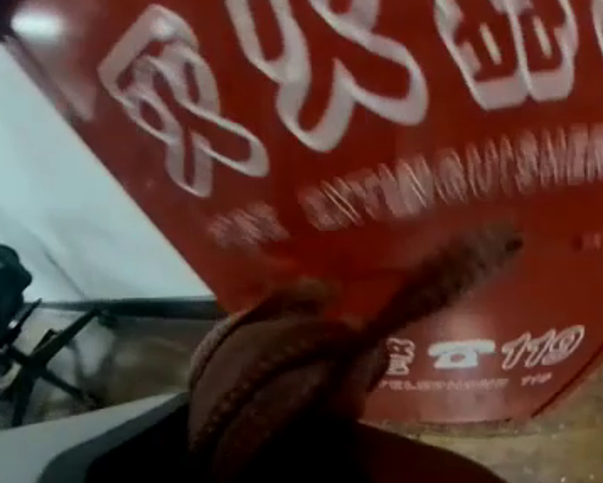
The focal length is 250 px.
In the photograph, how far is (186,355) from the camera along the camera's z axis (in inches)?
24.55

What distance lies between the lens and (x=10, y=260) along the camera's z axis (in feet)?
1.355

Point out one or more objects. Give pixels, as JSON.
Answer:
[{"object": "cloth", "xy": [268, 394]}]

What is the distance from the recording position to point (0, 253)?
0.399m

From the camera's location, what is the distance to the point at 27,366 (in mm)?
433
